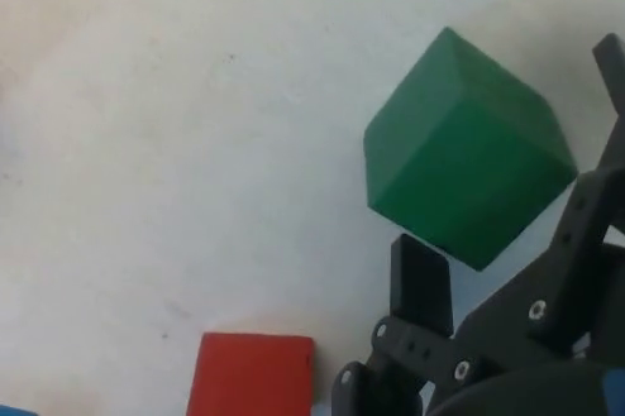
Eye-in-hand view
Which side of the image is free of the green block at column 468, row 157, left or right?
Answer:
left
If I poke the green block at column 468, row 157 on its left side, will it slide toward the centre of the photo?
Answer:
no
